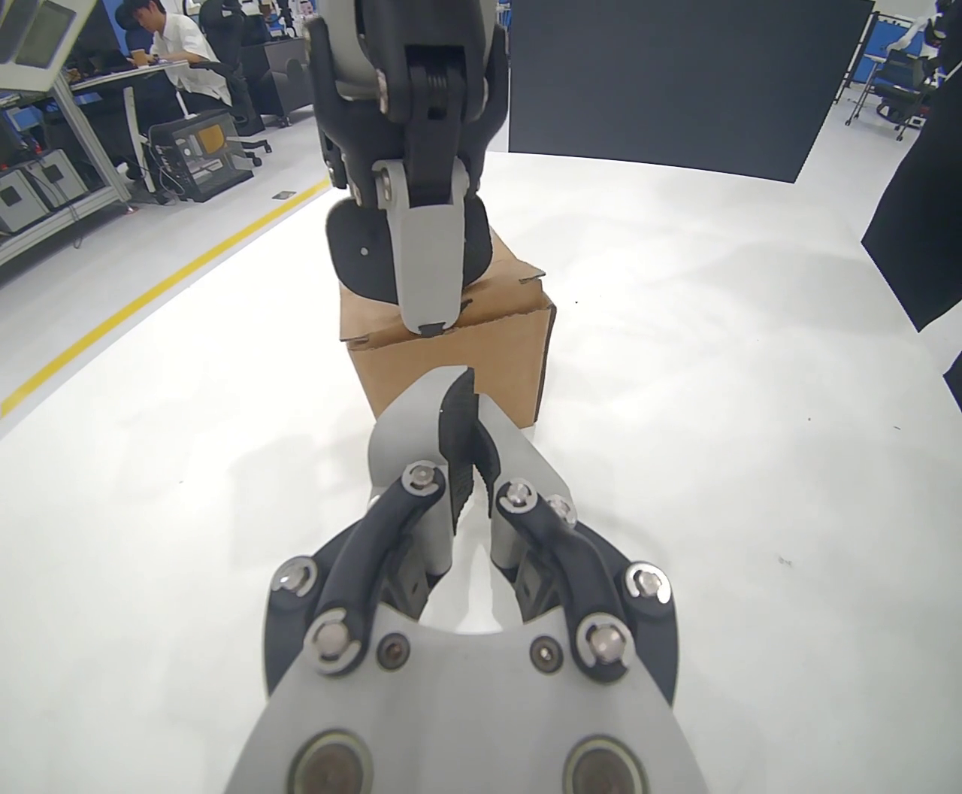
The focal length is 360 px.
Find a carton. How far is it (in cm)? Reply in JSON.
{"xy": [482, 355], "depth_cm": 15.9}
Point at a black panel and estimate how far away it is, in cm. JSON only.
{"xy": [676, 83], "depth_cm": 75.7}
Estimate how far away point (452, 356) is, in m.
0.16
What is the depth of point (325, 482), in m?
0.19
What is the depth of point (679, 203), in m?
0.38
